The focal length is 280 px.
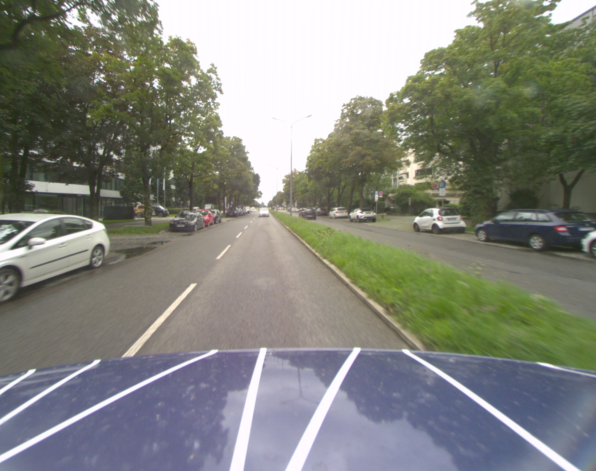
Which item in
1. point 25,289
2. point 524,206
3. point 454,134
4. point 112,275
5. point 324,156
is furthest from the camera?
point 324,156

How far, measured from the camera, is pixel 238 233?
1723 cm

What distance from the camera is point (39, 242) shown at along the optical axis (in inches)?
208

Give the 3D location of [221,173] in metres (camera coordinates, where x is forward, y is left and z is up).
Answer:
(41.92, 12.25, 9.84)

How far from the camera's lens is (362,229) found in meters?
20.7

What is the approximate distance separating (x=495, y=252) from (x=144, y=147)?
19.0m

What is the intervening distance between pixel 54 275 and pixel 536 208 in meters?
31.7

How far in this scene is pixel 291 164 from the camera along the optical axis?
26.8 m

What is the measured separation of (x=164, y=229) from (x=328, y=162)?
26.9 metres

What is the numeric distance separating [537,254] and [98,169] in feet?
99.9

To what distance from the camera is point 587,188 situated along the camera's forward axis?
22426 millimetres

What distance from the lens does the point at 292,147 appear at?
87.6 feet

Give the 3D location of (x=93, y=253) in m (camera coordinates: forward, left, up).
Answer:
(6.83, 5.47, -0.49)

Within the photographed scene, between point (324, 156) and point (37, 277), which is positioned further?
point (324, 156)

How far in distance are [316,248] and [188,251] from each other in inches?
199

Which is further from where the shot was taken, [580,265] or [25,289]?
[580,265]

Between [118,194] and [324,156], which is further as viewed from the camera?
[118,194]

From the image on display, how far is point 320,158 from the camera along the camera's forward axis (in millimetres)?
40579

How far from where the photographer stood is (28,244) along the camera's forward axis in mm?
4912

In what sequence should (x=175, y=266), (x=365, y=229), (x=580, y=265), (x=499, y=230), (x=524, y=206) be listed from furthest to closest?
(x=524, y=206)
(x=365, y=229)
(x=499, y=230)
(x=580, y=265)
(x=175, y=266)

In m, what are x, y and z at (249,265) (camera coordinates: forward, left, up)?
(7.97, 1.45, -0.85)

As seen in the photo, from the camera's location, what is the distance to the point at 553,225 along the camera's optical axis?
1075 cm

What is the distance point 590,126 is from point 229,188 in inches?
1856
